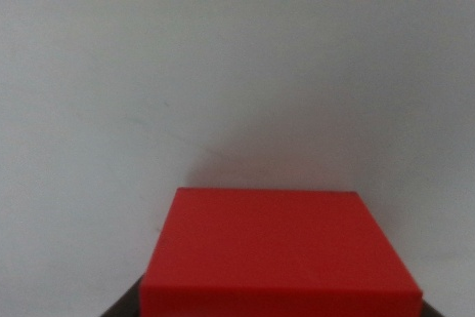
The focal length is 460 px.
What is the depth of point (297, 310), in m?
0.084
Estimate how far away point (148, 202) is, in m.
0.131
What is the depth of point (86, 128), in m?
0.127
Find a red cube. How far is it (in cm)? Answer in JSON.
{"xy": [278, 276], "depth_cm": 8.6}
